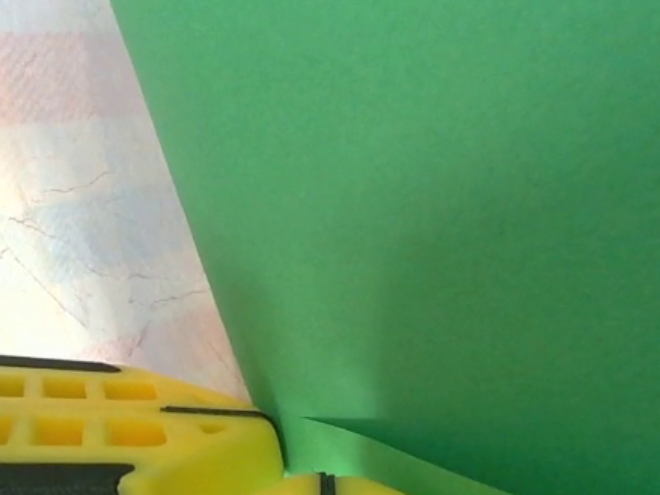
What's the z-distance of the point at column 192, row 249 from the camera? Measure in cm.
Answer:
Looks like 12.4 centimetres.
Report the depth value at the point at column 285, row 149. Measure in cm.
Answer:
The camera is 9.5 centimetres from the point at column 285, row 149.
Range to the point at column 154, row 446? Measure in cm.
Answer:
Maybe 10.1 centimetres.
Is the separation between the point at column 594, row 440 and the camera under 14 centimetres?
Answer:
Yes
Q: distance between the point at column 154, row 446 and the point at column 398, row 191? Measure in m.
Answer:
They're about 0.061 metres apart.
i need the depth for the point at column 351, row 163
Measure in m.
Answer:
The camera is 0.086 metres from the point at column 351, row 163.
